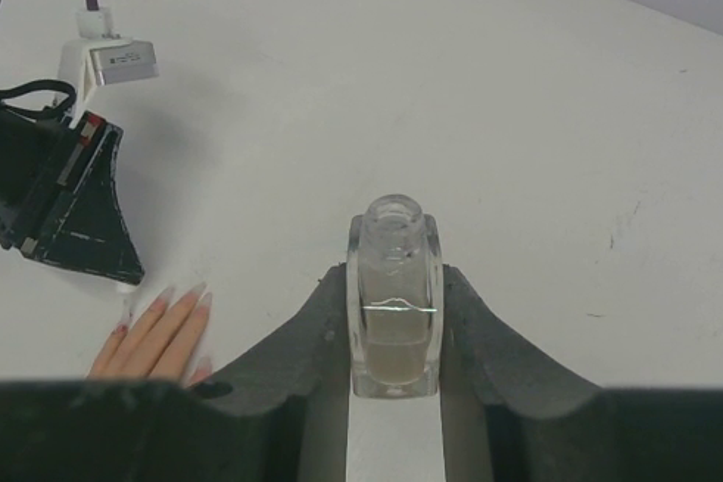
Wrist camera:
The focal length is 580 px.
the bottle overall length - 44 mm
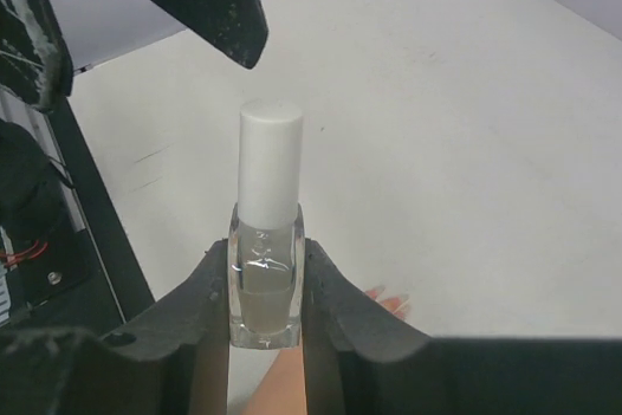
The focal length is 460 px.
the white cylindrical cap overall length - 32 mm
